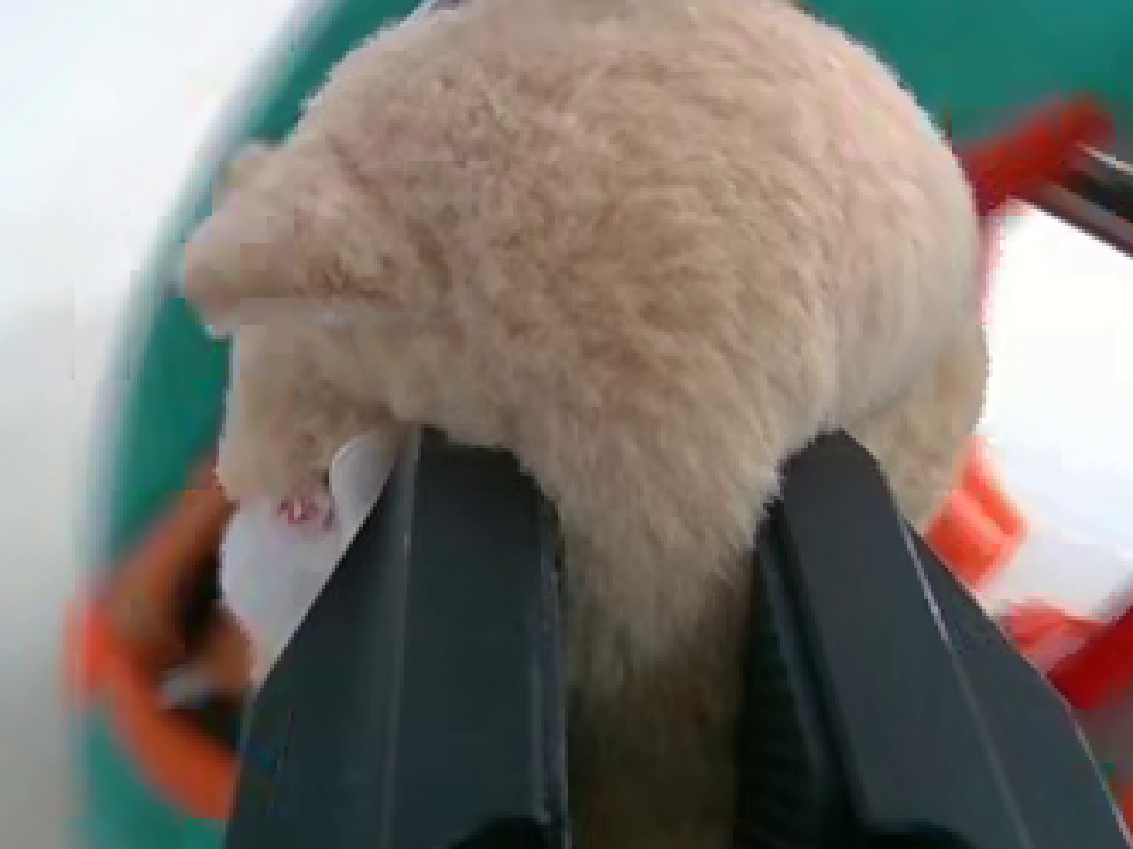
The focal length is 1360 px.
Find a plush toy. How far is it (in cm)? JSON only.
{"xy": [607, 224], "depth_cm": 7.8}
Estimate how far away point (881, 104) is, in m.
0.09
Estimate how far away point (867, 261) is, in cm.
8.4
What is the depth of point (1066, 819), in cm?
6.2
